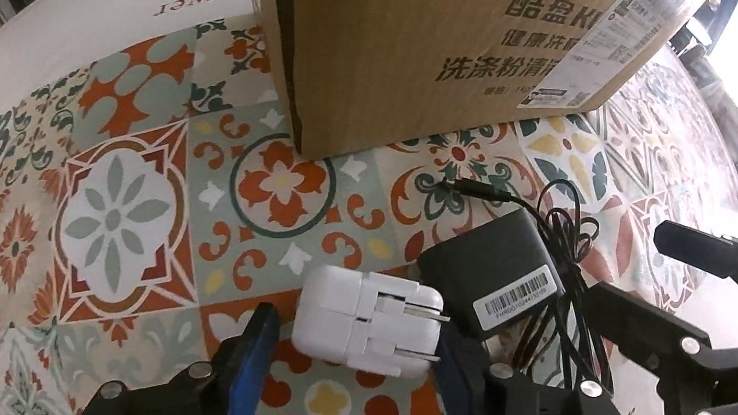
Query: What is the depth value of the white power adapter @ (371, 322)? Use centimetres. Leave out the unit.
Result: 8.9
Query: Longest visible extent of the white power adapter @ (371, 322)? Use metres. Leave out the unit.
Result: 0.043
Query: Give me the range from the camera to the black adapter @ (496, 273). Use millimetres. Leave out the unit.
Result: 112
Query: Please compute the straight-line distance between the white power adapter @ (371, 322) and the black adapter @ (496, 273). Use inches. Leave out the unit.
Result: 2.2
